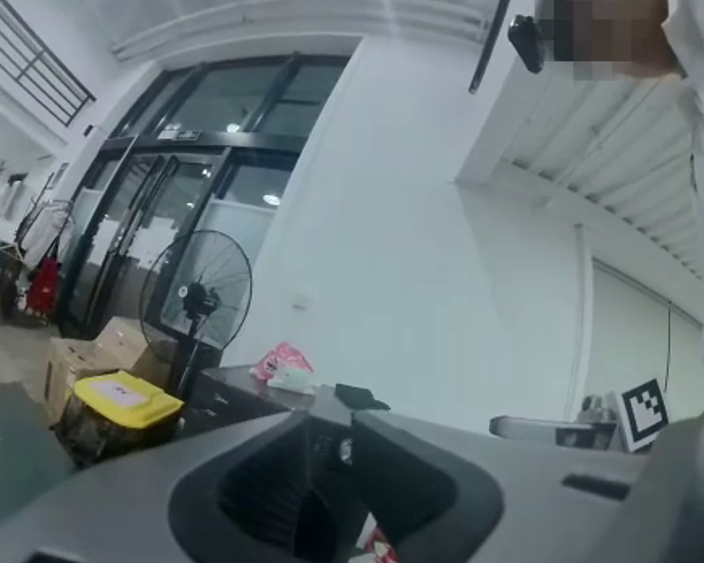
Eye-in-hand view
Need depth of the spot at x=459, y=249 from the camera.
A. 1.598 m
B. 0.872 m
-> A. 1.598 m
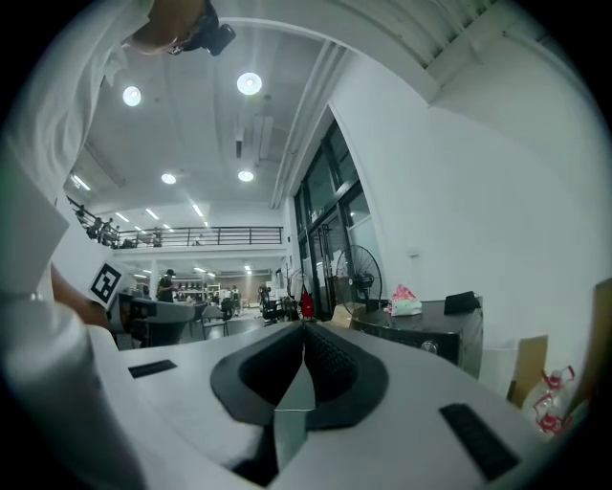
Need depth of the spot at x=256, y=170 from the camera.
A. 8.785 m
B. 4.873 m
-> B. 4.873 m
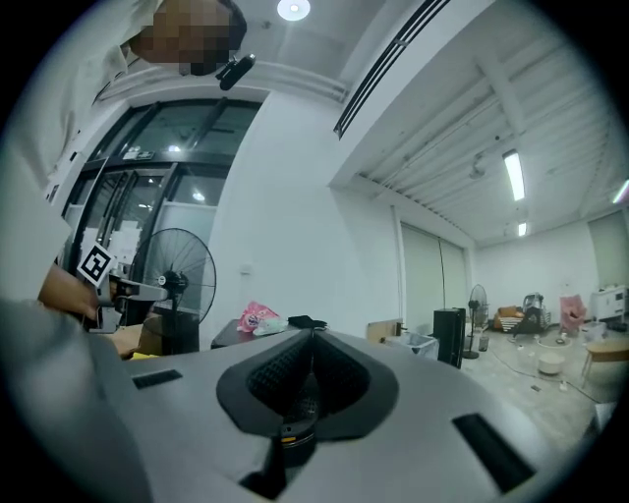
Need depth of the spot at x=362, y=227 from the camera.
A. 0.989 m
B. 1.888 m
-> B. 1.888 m
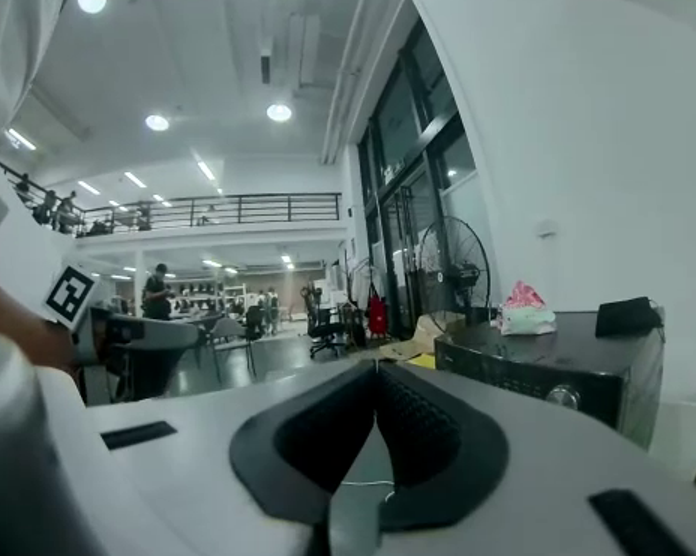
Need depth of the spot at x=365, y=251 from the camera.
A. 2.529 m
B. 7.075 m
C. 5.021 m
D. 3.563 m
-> C. 5.021 m
